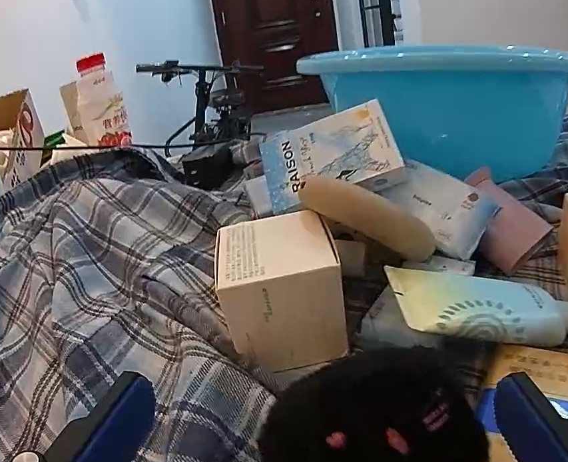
Question: please estimate depth for the plaid cloth at <58, 273>
Roughly is fine.
Answer: 10 inches

Question: what is distance of pixel <331, 424> to the camera
Roughly is fine.
Answer: 4 inches

Question: I want to know how far pixel <510, 63> is from the camera. Roughly is fine.
Answer: 9 inches

Question: What depth does the camera see pixel <48, 45> at? Roughly is fine.
Answer: 40 inches

Question: Seen from the camera, which is farther off, pixel <78, 192> or pixel <207, 417>?
Answer: pixel <78, 192>

Question: From the camera's point of view, which is nearer: pixel <284, 403> or pixel <477, 219>?
Answer: pixel <284, 403>

